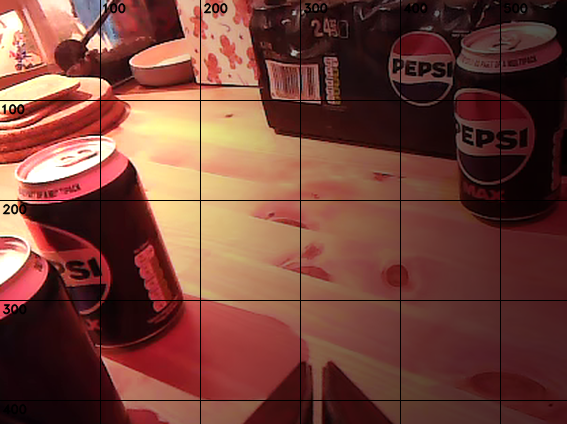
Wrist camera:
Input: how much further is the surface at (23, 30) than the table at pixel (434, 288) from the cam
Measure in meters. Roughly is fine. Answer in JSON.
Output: {"result_m": 0.63}
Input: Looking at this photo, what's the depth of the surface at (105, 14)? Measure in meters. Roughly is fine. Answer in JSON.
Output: {"result_m": 0.91}
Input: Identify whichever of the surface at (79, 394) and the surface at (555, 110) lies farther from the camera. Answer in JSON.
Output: {"result": "surface at (555, 110)"}
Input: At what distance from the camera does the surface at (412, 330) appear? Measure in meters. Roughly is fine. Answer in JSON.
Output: {"result_m": 0.34}
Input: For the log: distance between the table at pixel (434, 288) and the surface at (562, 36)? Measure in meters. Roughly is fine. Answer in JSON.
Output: {"result_m": 0.19}
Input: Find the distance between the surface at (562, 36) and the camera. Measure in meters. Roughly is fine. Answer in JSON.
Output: {"result_m": 0.41}
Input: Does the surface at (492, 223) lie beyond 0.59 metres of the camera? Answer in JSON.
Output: {"result": false}
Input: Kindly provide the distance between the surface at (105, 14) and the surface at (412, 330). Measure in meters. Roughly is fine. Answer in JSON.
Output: {"result_m": 0.74}
